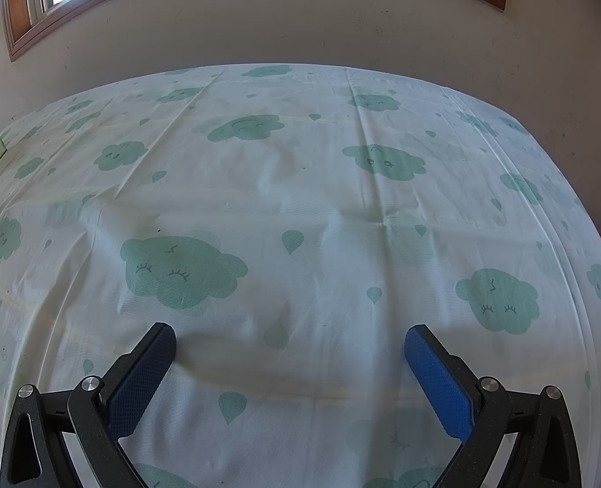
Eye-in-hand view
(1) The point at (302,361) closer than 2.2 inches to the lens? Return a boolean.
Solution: False
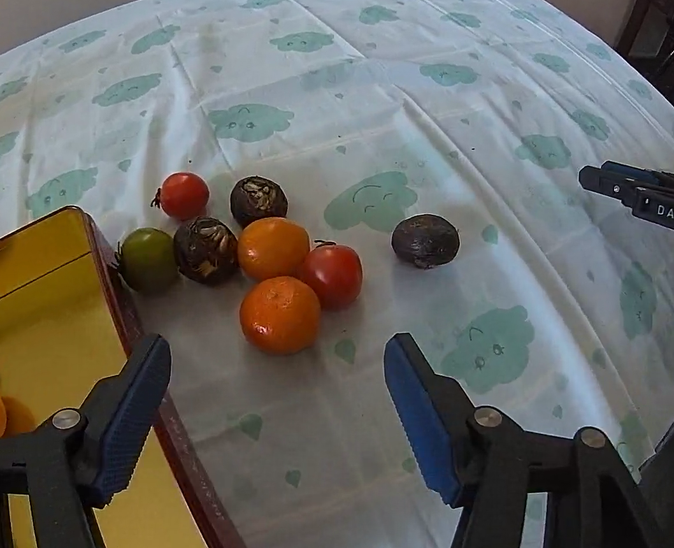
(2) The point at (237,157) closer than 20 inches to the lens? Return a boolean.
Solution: True
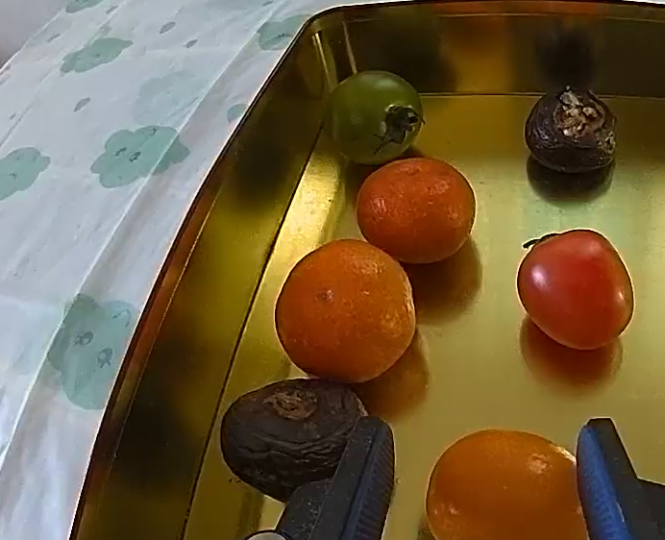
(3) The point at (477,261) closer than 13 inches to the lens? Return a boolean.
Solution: True
